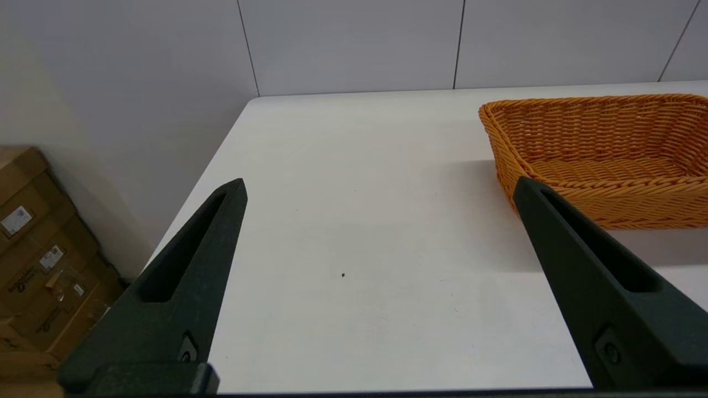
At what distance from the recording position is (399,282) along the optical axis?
35.7cm

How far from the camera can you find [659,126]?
1.539 feet

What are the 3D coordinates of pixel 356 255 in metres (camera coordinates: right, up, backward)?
(-0.003, -0.056, -0.388)

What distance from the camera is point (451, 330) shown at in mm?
315

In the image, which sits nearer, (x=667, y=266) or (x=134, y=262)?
(x=667, y=266)

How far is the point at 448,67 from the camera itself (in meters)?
0.688

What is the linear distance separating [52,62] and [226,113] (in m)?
0.340

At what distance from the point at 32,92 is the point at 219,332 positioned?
2.573ft

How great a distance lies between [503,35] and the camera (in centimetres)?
65.1

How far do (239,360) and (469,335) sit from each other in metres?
0.199

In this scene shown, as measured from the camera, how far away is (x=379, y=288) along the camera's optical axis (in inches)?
13.89

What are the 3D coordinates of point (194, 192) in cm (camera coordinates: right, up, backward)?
(-22.4, 1.5, -48.4)

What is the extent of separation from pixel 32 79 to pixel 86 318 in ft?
2.181

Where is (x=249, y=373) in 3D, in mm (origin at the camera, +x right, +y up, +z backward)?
(-90, -140, -291)

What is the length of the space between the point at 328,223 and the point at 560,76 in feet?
1.905

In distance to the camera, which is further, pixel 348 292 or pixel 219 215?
pixel 348 292

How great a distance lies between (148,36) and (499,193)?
0.674 meters

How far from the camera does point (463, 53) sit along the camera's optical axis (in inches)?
26.42

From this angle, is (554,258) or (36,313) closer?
(554,258)

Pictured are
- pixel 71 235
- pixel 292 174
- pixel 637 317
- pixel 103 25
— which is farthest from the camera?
pixel 71 235

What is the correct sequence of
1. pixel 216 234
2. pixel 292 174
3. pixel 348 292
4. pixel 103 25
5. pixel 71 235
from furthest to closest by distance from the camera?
1. pixel 71 235
2. pixel 103 25
3. pixel 292 174
4. pixel 348 292
5. pixel 216 234

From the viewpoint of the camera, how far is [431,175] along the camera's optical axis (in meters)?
0.494

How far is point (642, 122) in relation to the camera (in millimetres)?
469
